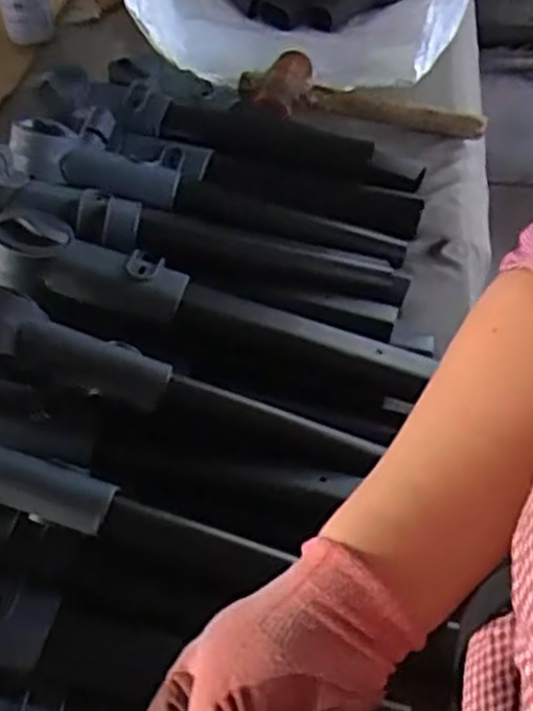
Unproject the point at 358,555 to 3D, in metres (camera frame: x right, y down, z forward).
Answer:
(0.038, 0.083, 0.326)

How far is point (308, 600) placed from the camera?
32.0 centimetres

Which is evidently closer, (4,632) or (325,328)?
(4,632)

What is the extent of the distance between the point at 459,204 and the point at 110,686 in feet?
2.067

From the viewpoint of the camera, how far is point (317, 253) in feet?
2.408

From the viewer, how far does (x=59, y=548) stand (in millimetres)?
533

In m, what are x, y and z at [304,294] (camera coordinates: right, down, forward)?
(0.033, -0.053, 0.702)

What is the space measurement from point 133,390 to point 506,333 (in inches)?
11.71

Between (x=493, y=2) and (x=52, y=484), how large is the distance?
247.3 centimetres

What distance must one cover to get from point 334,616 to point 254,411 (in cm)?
28.1

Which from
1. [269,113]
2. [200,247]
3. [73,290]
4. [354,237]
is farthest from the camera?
[269,113]

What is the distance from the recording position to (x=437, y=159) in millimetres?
917

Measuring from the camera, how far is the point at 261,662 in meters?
0.310

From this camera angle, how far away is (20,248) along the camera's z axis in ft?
2.051

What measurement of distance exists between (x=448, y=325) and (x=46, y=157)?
41.2 cm

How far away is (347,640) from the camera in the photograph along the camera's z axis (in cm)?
31.8

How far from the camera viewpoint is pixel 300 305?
0.694m

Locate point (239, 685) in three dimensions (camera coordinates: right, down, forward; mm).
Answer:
(-11, 133, 309)

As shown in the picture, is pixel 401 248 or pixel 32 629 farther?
pixel 401 248

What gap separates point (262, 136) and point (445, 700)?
1.978 feet

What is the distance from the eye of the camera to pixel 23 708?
46.2 centimetres

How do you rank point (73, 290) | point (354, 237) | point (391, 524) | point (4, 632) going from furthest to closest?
point (354, 237) > point (73, 290) > point (4, 632) > point (391, 524)

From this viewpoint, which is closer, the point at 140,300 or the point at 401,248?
the point at 140,300
